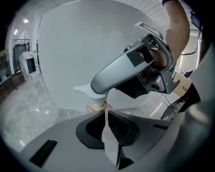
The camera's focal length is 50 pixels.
Prompt: So how far away from us is the bathtub wall located at (84, 44) in this picture in mm? Number only.
Response: 130

Prompt: The spot at (135, 110) and the spot at (110, 58): which is further from the camera?
Response: spot at (135, 110)

Prompt: Which is more close to camera, the spot at (70, 79) or the spot at (112, 52)?
Response: spot at (112, 52)

Prompt: What's the distance to the spot at (112, 57) from the camera position in mm? Number only.
Response: 168

Prompt: How much distance separates the camera from the spot at (114, 53) in mm? Number only.
Response: 162

